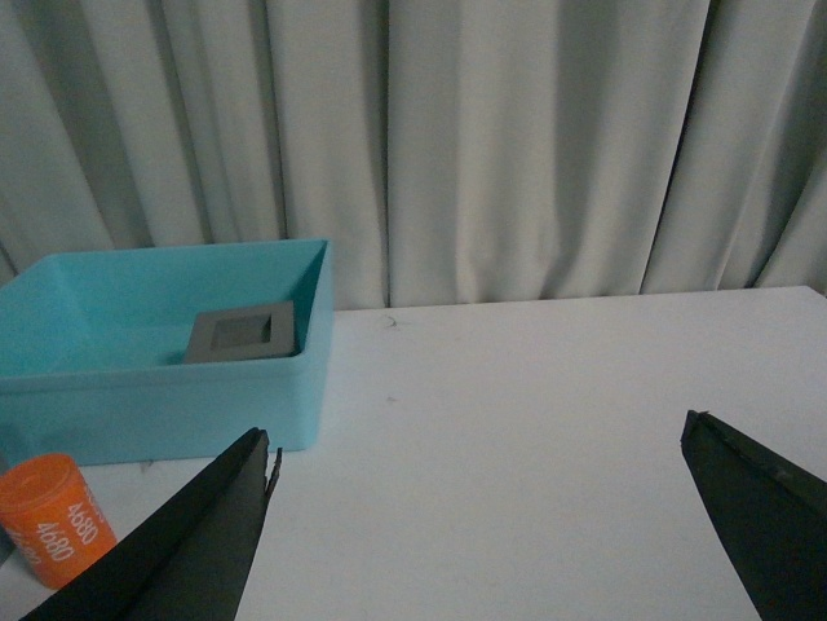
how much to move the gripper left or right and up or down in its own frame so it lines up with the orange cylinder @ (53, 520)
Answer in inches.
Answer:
Shift 9.1 inches to the left and 7.7 inches down.
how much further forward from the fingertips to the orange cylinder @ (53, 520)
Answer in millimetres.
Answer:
That'd be 132 millimetres.
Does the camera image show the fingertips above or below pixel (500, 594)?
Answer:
The fingertips appear above pixel (500, 594) in the camera image.
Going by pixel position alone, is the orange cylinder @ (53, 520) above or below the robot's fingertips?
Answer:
The orange cylinder @ (53, 520) appears below the robot's fingertips in the picture.
